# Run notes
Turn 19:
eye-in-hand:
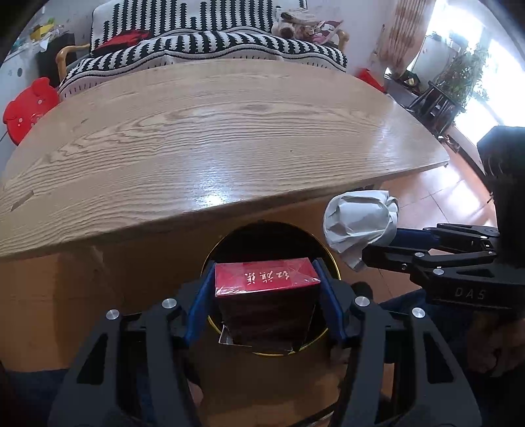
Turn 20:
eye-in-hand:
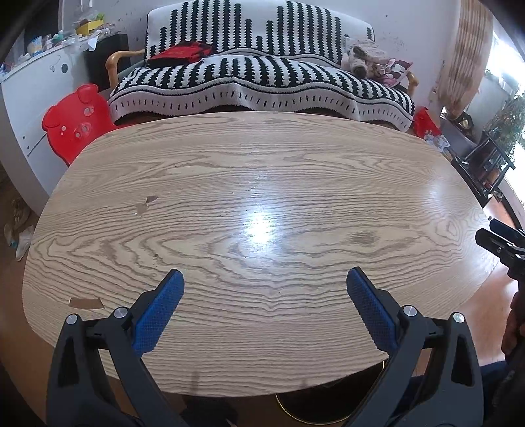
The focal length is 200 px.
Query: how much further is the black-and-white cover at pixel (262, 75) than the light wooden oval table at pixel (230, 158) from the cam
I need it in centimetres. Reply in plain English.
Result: The black-and-white cover at pixel (262, 75) sits 36.6 cm further back.
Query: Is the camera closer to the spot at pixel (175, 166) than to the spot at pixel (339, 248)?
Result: no
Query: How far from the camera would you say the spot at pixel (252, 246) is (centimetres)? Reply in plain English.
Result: 24.1 cm, roughly.
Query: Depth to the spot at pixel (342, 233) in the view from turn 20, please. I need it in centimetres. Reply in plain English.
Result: I'd say 26.1 cm.
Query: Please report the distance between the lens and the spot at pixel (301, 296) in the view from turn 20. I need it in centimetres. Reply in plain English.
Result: The depth is 20.6 cm.
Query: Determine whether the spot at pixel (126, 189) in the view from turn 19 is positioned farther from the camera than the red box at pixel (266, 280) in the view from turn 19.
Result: yes
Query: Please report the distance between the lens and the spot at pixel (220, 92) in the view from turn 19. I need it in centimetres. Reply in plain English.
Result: The spot at pixel (220, 92) in the view from turn 19 sits about 29.8 cm away.
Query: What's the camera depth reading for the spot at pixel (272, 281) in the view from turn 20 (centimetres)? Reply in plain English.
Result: Roughly 21.6 cm.
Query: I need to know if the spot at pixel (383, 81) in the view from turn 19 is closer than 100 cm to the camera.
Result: no
